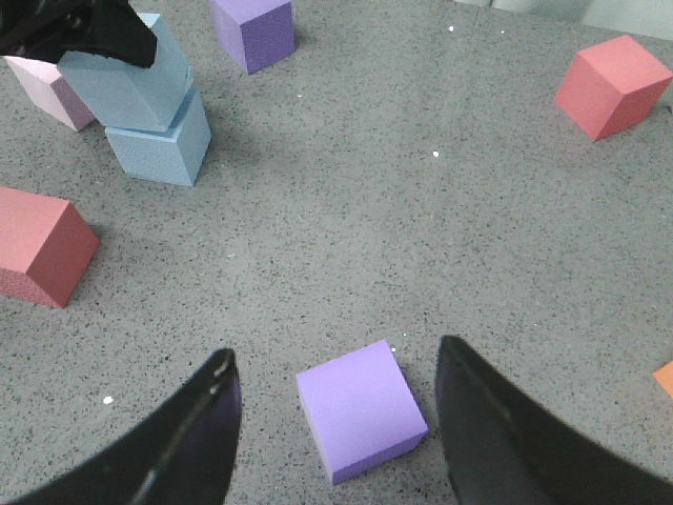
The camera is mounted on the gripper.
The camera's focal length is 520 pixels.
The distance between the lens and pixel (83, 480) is 2.7 in.
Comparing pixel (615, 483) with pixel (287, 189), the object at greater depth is pixel (287, 189).
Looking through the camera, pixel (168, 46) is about 15.0 in away.
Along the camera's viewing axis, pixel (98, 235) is 17.2 in out.
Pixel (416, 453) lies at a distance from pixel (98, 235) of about 12.0 in.
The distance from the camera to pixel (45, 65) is 17.8 in.
